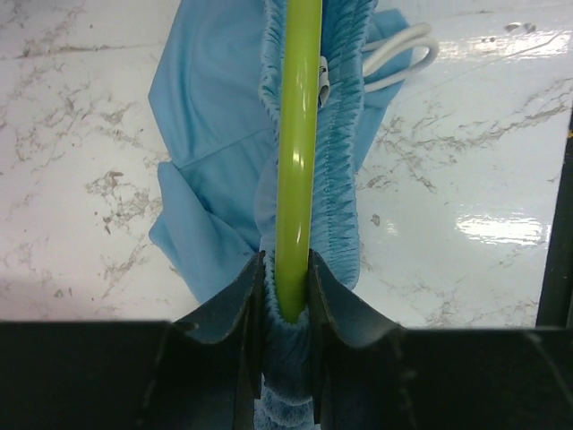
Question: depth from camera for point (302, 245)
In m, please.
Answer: 0.123 m

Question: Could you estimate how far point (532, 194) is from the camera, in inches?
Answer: 11.0 in

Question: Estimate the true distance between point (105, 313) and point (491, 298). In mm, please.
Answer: 446 mm

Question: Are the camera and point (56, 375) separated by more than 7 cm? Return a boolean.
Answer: False

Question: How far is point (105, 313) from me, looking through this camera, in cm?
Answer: 45.2 cm

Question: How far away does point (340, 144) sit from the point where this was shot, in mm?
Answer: 179 mm

